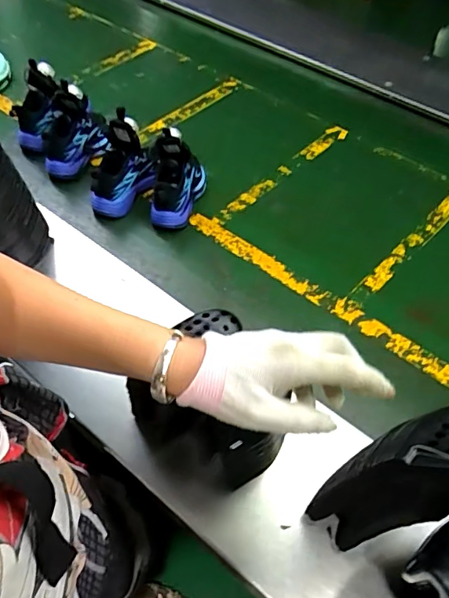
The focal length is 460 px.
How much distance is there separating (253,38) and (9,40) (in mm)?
640

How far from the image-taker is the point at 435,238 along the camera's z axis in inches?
34.46

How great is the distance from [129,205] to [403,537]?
2.377 feet

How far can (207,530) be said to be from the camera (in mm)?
502

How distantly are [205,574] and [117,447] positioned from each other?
66.9 cm

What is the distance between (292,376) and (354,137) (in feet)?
2.908

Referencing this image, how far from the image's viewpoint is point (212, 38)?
1.437 metres

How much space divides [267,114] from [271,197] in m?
0.307

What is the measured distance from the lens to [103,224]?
89.8 centimetres

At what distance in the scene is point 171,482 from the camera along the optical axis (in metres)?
0.545

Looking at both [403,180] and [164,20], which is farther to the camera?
[164,20]

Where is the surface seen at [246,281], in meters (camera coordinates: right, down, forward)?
(0.039, -0.020, 0.816)

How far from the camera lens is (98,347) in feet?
1.108

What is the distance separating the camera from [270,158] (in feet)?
3.562

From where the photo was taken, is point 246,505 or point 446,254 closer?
point 246,505

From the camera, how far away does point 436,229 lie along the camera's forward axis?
89.4 centimetres

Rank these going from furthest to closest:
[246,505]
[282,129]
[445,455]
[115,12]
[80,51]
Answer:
[115,12], [80,51], [282,129], [246,505], [445,455]

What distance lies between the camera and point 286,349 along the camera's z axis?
0.321 metres

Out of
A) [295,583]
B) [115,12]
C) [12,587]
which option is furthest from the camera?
[115,12]

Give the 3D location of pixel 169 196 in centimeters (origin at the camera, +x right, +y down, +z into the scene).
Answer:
(-9.2, -16.0, 82.7)

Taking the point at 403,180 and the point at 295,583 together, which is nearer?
the point at 295,583

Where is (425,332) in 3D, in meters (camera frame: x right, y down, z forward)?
(0.318, 0.060, 0.734)

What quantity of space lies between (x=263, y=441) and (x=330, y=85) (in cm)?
104.7
